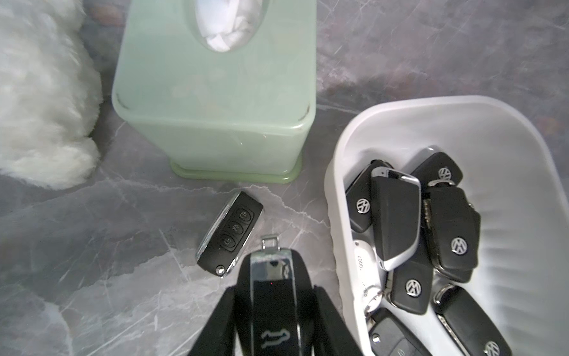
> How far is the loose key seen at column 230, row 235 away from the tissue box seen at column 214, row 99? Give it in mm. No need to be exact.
104 millimetres.
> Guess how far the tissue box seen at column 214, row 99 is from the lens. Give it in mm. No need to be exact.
108 millimetres.
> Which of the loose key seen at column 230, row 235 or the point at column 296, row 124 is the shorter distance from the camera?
The point at column 296, row 124.
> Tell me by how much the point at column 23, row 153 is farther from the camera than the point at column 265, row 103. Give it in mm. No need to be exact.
37 millimetres.
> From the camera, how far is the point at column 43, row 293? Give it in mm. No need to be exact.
168 millimetres.
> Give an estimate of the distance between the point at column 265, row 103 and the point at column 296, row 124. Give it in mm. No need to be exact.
19 millimetres.
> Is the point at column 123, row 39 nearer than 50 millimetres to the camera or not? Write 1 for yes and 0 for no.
0
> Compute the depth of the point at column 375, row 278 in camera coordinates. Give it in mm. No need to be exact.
187 millimetres.
